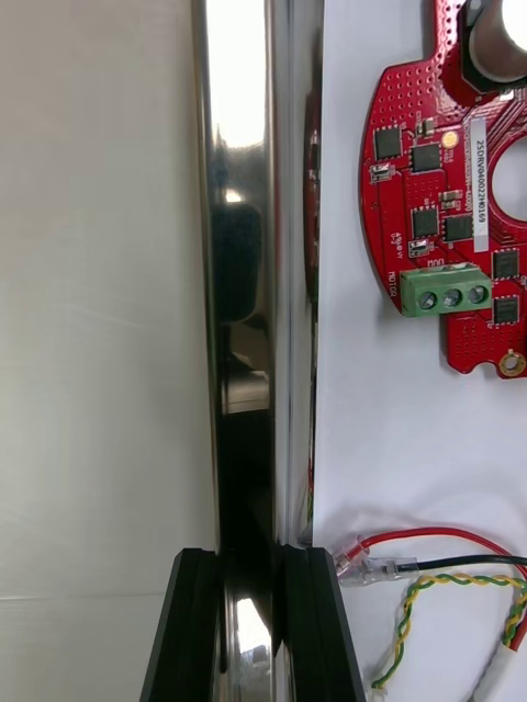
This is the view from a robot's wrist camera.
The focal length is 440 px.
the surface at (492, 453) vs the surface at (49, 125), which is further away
the surface at (492, 453)
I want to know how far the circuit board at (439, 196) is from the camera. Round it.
20 cm
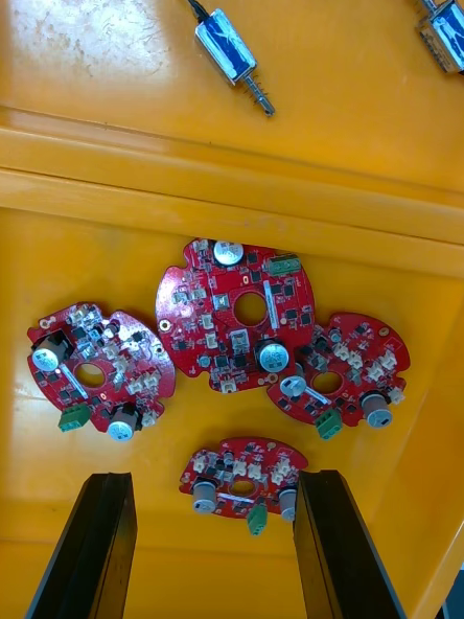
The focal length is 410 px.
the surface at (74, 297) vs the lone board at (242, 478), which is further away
the lone board at (242, 478)
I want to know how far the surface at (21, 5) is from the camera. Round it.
18 cm
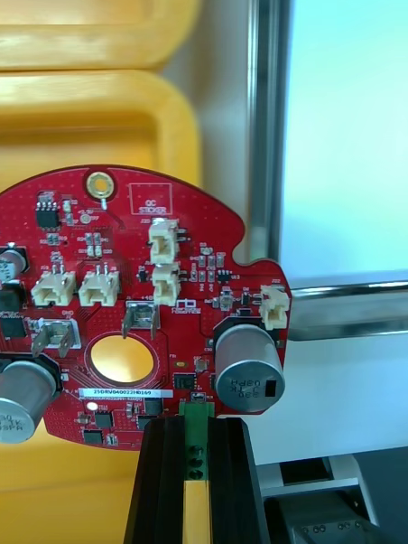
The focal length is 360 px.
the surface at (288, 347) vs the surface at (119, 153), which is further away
the surface at (288, 347)
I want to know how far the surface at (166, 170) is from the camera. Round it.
15 cm
